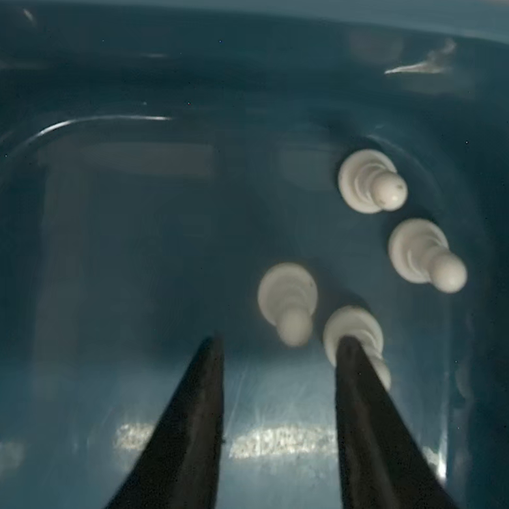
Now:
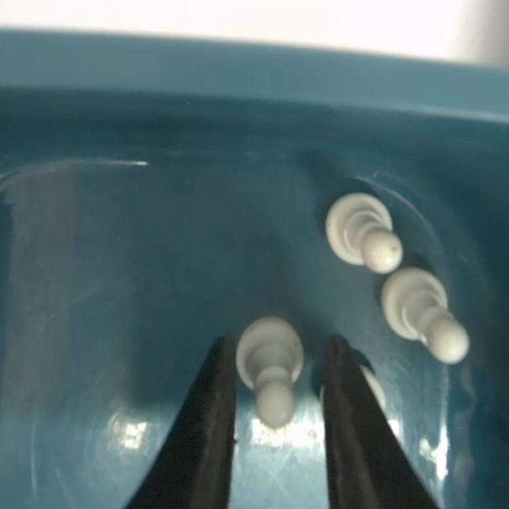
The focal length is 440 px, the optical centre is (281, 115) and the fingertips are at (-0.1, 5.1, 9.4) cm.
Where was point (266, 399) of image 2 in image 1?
[288, 326]
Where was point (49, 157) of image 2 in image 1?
[90, 112]
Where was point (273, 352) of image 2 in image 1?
[290, 287]
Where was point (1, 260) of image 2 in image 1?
[46, 207]
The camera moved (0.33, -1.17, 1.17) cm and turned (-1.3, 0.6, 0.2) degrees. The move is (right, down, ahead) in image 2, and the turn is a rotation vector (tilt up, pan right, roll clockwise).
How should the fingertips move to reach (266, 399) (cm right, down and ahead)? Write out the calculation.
Same point in image 1: (288, 326)
Lens distortion: small
Without the rotation = (288, 326) rotated by (1.3, -0.6, -0.2) degrees = (284, 314)
Shift in y = 314 − 399 = -85 px
Pixels from centre = 314 − 115 = 199 px
Depth = (focal length × move down − pixels from centre × move ahead) ÷ shift = (440 × (-1.17) − 199 × 1.17) ÷ (-85) = (-514.8 − 232.83) ÷ (-85) = -747.63 ÷ (-85) = 8.8 cm
Right of the camera ≈ -0.3 cm
Down from the camera ≈ 5.3 cm
Offset = (right, down, depth) − fingertips = (-0.3, 5.3, 8.8) − (-0.1, 5.1, 9.4) = (-0.2, 0.2, -0.6) cm
If I closed now, would that point be between the fingertips? yes
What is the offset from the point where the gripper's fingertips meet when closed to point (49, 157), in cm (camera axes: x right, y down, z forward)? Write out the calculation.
Same point in image 1: (90, 112)
Lens distortion: small
Without the rotation = (90, 112) rotated by (1.3, -0.6, -0.2) degrees = (84, 103)
Shift in y = 103 − 157 = -54 px
Pixels from centre = 103 − 115 = -12 px
Depth = (focal length × move down − pixels from centre × move ahead) ÷ shift = (440 × (-1.17) − (-12) × 1.17) ÷ (-54) = (-514.8 − (-14.04)) ÷ (-54) = -500.76 ÷ (-54) = 9.3 cm
Right of the camera = (x − centre x) × depth ÷ focal length = (49 − 281) × 9.3 ÷ 440 = -4.9 cm
Down from the camera = (y − centre y) × depth ÷ focal length = (157 − 115) × 9.3 ÷ 440 = 0.9 cm
Offset = (right, down, depth) − fingertips = (-4.9, 0.9, 9.3) − (-0.1, 5.1, 9.4) = (-4.8, -4.2, -0.1) cm
If I closed now, would that point be between the fingertips? no
